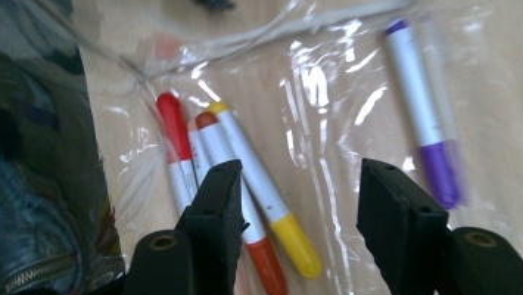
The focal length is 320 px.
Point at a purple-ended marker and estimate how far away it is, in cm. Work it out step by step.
Pixel: (402, 49)
Edge pixels: (394, 21), (451, 207)
Span in pixels = sqrt((451 - 394)^2 + (207 - 21)^2) = 195 px
Physical span ≈ 13.4 cm
Distance from the camera = focal length * physical span / span in pixels = 320 * 13.4 / 195 = 22.0 cm
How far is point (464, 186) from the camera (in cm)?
23.1
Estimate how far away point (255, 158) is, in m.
0.214
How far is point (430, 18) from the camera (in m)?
0.232
